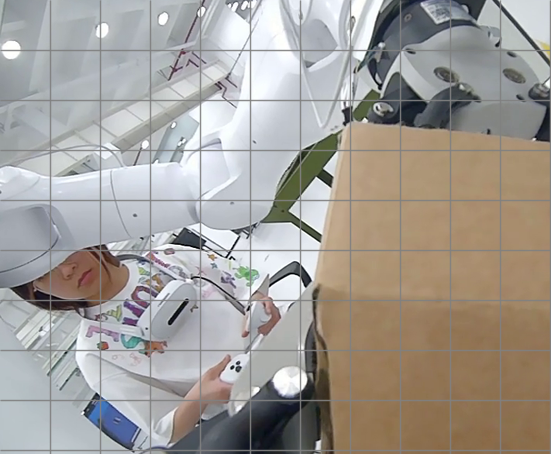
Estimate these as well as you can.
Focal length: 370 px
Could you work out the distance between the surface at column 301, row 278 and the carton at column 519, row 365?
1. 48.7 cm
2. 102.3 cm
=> 2.
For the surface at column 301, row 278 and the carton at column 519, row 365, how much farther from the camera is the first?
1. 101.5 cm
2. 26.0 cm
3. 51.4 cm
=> 1.
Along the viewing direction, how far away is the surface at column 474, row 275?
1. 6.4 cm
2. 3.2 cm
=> 1.
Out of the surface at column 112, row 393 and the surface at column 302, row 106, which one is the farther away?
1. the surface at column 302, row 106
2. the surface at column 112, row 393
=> 2.
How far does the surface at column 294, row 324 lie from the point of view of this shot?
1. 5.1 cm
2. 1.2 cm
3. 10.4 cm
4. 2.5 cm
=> 3.
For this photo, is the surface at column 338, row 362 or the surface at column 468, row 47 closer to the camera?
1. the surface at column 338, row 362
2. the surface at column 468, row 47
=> 1.
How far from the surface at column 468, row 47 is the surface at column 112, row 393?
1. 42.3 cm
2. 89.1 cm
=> 2.
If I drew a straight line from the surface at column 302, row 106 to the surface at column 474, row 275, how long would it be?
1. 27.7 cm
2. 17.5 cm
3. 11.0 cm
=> 1.
